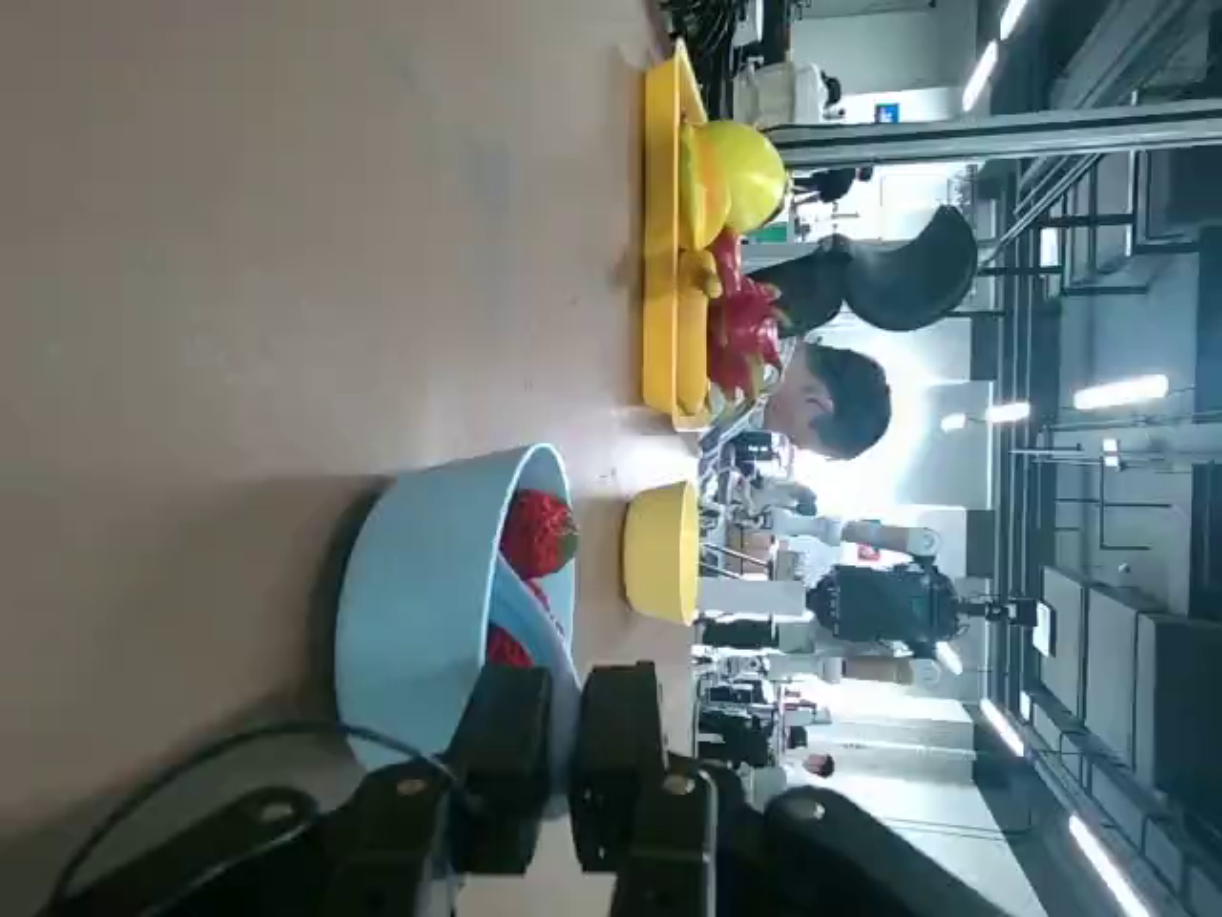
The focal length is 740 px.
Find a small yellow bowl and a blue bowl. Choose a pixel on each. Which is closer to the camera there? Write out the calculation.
Small yellow bowl: at (663, 520), depth ≈ 55.7 cm
Blue bowl: at (422, 564), depth ≈ 18.8 cm
Compare the depths: 18.8 < 55.7
Closer: blue bowl
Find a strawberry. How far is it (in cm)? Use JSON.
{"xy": [541, 530], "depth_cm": 24.0}
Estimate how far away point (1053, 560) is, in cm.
683.4
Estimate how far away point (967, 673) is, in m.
6.734
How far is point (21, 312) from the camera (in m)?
0.125
